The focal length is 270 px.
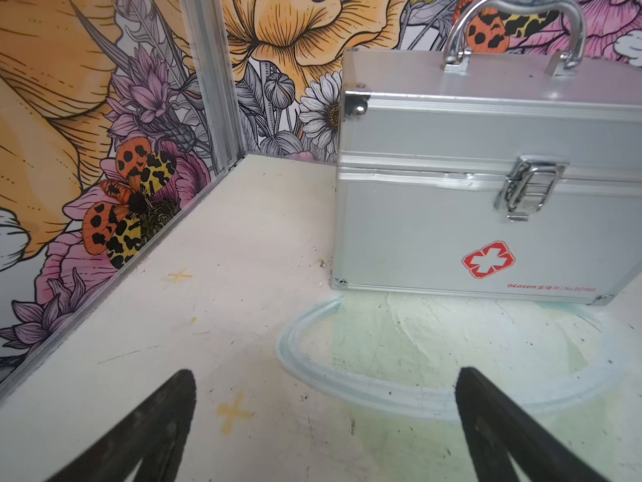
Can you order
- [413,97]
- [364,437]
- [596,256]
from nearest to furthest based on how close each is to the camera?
[413,97]
[364,437]
[596,256]

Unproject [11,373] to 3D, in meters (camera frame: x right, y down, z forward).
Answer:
(-0.234, 0.094, 0.214)

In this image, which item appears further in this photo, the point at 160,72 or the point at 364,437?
the point at 160,72

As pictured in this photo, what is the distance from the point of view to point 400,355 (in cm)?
19.9

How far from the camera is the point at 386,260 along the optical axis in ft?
0.700

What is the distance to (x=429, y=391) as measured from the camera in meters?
0.182

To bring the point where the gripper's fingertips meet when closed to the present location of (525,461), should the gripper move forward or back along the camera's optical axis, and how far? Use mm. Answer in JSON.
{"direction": "back", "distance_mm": 28}

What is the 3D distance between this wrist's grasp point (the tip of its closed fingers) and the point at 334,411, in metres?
0.096

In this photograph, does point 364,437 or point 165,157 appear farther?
point 165,157

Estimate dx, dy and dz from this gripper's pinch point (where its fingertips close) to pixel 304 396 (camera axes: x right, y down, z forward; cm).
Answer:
(-1.4, 4.9, 8.6)

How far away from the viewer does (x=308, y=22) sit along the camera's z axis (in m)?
0.355

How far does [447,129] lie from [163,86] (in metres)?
0.359

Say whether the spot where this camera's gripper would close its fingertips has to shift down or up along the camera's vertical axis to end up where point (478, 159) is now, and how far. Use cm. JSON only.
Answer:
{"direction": "up", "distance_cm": 9.3}

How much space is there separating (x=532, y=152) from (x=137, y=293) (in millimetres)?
315

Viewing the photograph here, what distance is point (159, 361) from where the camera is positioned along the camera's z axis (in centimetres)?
20.2

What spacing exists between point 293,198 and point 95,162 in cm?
20.9

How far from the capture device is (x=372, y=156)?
163 mm

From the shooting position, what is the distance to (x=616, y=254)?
188mm

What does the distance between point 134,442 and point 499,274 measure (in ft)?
0.774

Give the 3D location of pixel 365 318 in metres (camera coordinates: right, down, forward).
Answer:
(0.037, 0.059, 0.221)

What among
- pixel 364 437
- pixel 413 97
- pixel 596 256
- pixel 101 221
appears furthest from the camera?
pixel 101 221

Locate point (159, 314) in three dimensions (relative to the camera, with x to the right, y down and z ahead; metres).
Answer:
(-0.135, 0.057, 0.232)

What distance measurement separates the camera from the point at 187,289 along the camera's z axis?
0.249m

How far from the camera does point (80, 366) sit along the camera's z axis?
20.3 cm

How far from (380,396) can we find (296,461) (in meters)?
0.062

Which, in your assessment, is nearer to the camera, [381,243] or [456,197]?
[456,197]

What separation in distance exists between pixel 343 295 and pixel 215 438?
127mm
